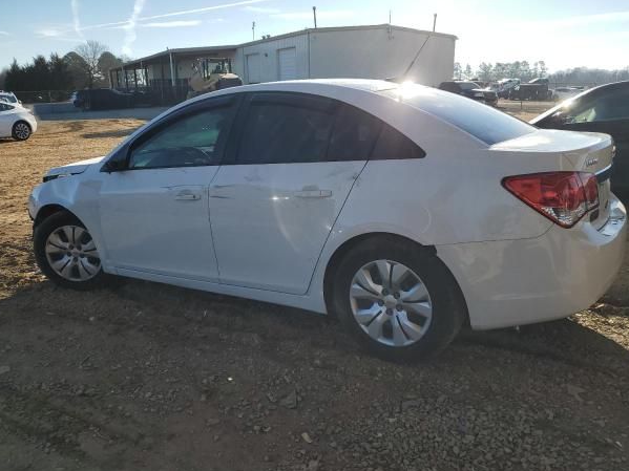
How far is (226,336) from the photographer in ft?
12.1

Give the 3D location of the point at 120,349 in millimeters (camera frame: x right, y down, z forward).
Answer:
(-1294, 762, 3568)

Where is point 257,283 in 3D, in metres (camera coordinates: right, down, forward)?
(-0.38, 0.32, 3.56)

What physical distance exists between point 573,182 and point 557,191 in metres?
0.12

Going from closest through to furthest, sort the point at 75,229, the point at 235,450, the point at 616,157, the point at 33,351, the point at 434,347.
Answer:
the point at 235,450
the point at 434,347
the point at 33,351
the point at 75,229
the point at 616,157

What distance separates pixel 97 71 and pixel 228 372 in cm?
8680

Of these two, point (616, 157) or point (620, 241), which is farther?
point (616, 157)

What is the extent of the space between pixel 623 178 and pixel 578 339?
127 inches

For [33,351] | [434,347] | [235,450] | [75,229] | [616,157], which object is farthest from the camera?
[616,157]

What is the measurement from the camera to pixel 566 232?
269 cm

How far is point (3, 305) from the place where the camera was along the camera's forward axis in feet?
14.3

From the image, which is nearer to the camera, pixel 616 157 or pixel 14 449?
pixel 14 449

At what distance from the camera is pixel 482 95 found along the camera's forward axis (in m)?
27.5

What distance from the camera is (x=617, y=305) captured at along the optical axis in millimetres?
3909

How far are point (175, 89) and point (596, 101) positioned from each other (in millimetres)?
39999

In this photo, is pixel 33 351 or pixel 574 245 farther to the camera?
pixel 33 351

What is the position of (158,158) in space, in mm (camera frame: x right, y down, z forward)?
(-1158, -568, 3957)

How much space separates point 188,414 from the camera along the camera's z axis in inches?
112

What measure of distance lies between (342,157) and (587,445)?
194 centimetres

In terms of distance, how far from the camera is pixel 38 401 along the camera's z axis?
302 cm

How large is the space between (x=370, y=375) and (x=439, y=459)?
0.75 m

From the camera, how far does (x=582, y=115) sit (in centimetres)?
612

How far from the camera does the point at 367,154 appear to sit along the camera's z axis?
10.2 ft
